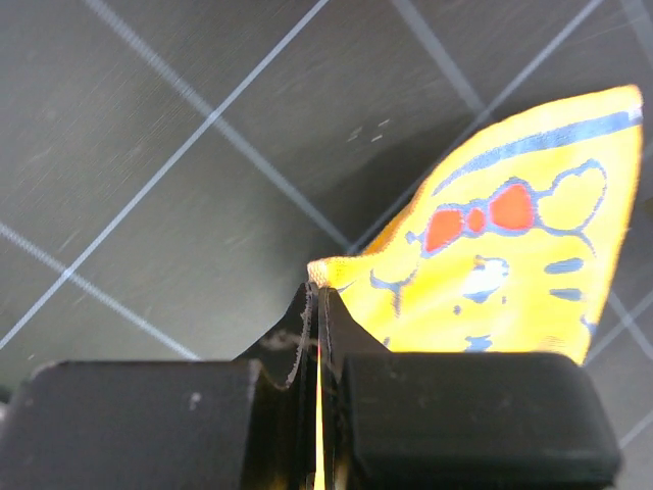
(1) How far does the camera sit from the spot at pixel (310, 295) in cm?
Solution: 13.3 centimetres
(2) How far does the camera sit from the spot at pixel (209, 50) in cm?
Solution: 18.7 centimetres
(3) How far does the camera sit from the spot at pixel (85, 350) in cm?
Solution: 21.4 centimetres
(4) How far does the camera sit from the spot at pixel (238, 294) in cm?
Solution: 22.6 centimetres
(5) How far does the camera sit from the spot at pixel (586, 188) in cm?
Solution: 23.3 centimetres
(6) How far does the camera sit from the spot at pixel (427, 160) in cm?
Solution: 22.9 centimetres
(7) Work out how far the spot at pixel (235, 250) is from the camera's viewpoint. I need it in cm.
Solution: 21.8 centimetres
